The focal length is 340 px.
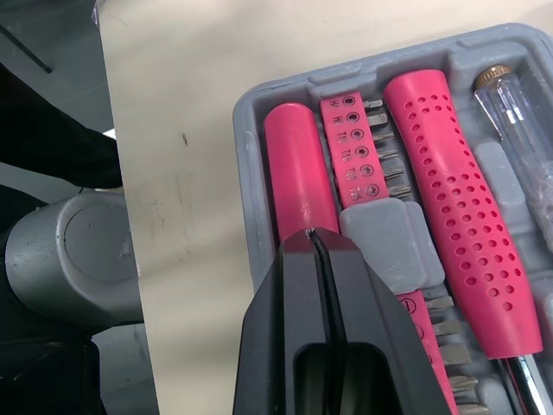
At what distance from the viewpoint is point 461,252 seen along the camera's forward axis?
10.7cm

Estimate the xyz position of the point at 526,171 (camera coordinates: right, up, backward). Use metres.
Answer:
(0.083, 0.013, -0.111)

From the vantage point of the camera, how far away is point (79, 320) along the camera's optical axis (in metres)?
0.222

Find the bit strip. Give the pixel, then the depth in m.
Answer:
[359, 147], 0.124 m

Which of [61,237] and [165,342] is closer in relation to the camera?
[165,342]

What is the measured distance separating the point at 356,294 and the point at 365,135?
7.6cm

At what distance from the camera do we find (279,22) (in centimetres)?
16.7

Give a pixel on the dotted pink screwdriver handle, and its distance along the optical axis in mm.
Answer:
(449, 198), 111 mm

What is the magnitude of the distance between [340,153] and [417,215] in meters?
0.035

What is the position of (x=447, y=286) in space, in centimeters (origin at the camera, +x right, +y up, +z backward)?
(5.5, -2.5, -10.9)

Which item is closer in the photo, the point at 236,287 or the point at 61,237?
the point at 236,287

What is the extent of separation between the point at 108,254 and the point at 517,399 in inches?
9.15

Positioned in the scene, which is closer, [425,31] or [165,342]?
[165,342]

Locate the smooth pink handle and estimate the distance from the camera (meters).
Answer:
(297,174), 0.117 meters

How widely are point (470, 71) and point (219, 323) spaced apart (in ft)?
0.429

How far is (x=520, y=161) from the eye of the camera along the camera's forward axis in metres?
0.113

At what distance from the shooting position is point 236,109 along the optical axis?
0.131 m

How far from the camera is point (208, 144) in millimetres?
145

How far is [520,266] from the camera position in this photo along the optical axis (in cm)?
10.1

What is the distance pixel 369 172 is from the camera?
121 millimetres
